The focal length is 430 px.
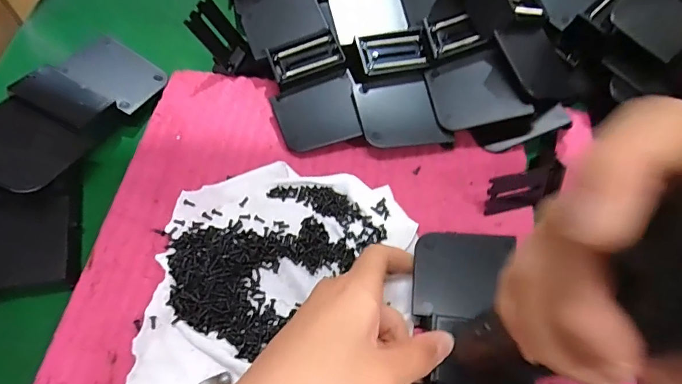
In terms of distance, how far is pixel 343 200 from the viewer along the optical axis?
328 millimetres

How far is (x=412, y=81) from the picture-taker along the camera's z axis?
358 millimetres

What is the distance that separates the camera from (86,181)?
0.351 meters

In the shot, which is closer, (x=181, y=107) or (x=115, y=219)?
(x=115, y=219)

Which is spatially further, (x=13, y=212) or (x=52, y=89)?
(x=52, y=89)

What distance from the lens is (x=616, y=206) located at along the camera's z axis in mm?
90

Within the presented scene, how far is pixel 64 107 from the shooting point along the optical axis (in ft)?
1.133

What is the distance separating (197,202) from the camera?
333mm

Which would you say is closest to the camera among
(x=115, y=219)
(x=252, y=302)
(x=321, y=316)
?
(x=321, y=316)

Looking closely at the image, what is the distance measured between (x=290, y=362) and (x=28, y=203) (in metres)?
0.234

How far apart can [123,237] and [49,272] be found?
0.157ft

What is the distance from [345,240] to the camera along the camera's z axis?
311 mm

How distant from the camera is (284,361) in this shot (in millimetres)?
207

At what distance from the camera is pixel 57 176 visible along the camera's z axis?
325 mm

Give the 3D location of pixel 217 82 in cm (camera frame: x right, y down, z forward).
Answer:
(-10.9, -9.7, 40.2)

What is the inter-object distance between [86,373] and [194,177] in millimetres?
148

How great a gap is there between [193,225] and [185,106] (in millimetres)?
121

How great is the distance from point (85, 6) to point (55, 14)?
0.031 m

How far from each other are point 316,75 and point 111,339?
9.59 inches

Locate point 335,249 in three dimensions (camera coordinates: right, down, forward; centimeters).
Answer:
(-0.3, 4.1, 30.7)

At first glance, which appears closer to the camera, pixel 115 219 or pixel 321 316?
pixel 321 316

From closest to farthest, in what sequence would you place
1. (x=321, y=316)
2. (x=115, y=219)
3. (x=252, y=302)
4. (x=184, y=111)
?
(x=321, y=316) → (x=252, y=302) → (x=115, y=219) → (x=184, y=111)

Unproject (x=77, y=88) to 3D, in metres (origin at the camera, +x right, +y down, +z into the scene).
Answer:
(-0.205, -0.080, 0.359)
